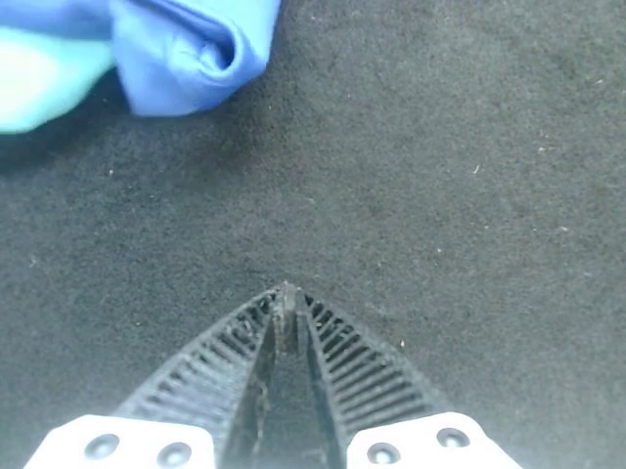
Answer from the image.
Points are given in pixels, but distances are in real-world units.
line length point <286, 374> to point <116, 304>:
6.5 centimetres.
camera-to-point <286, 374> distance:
14.2 centimetres.
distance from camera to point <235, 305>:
14.8 centimetres.
